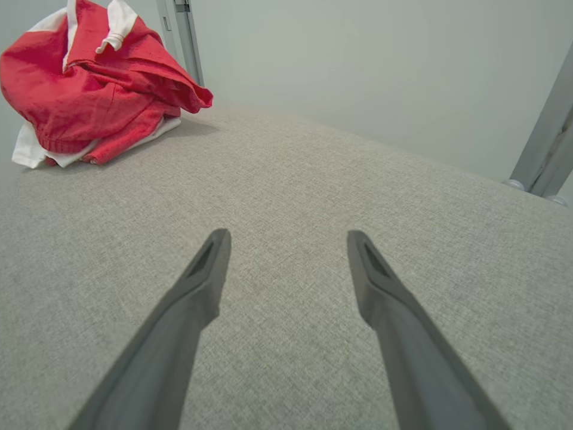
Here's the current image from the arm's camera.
<question>Estimate the true distance between point (507,128) and the garment at (93,96).
A. 60.0 centimeters
B. 28.6 centimeters
C. 125.8 centimeters
D. 263.7 centimeters</question>
<answer>A</answer>
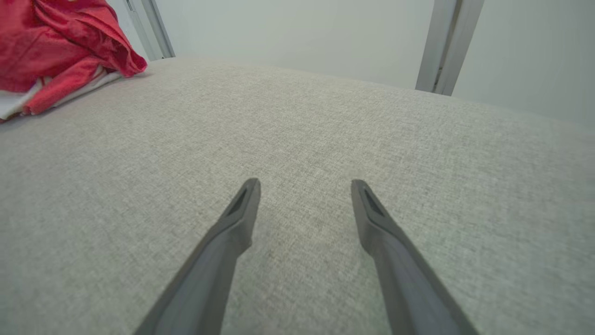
<question>Estimate the true distance between the garment at (56,47) and point (218,261).
A. 8.1 centimeters
B. 3.7 centimeters
C. 38.1 centimeters
D. 17.5 centimeters</question>
<answer>C</answer>
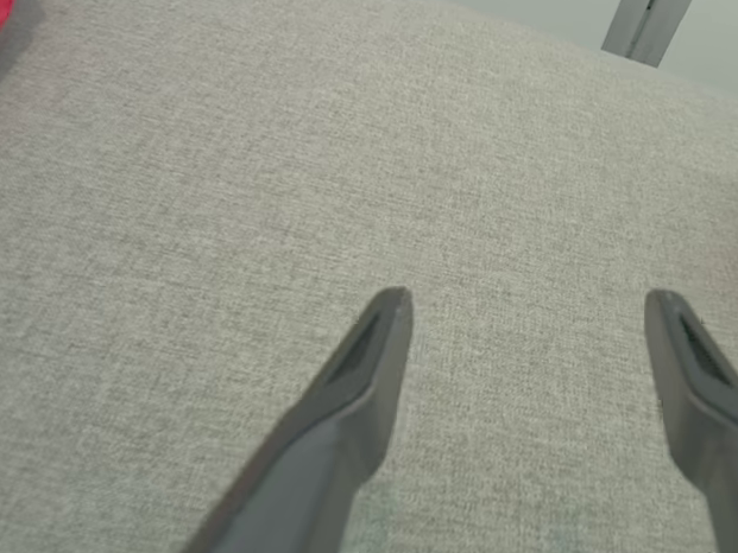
<question>Estimate the true distance between point (636,519) and point (662,203).
A. 7.6 centimeters
B. 14.3 centimeters
C. 26.9 centimeters</question>
<answer>B</answer>
